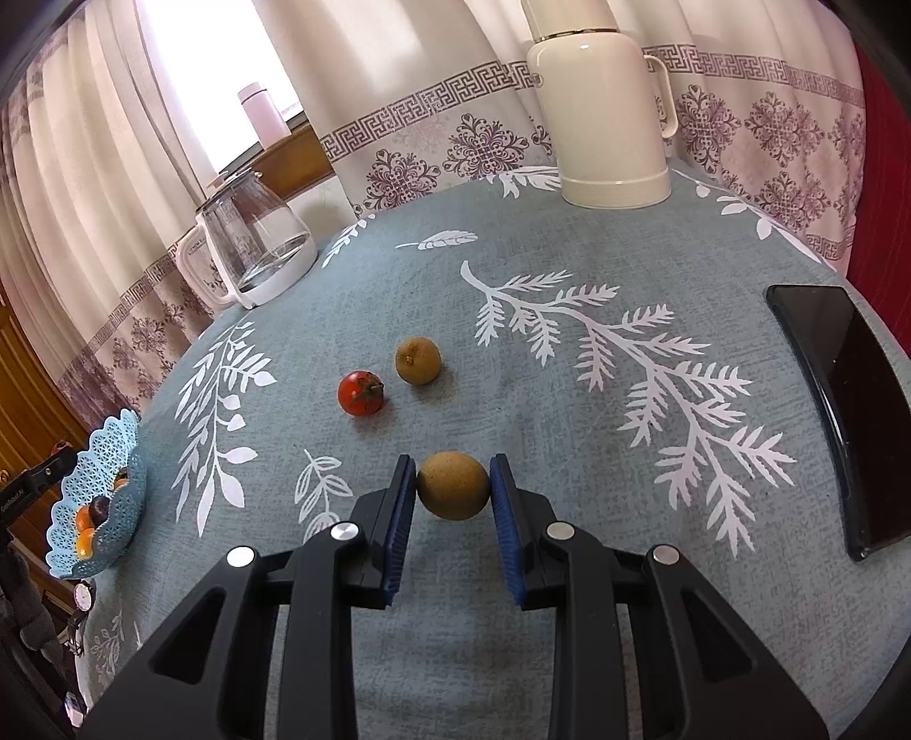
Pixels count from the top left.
How wide is the small red tomato where the fingers would close on it?

28 millimeters

Could you estimate how far the cream thermos is from the camera?

220 millimeters

Need depth of the round table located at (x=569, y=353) from the camera.

175 millimeters

What's the straight distance from the cream thermos located at (x=603, y=108) over to the brown round fruit located at (x=454, y=484)?

321 millimeters

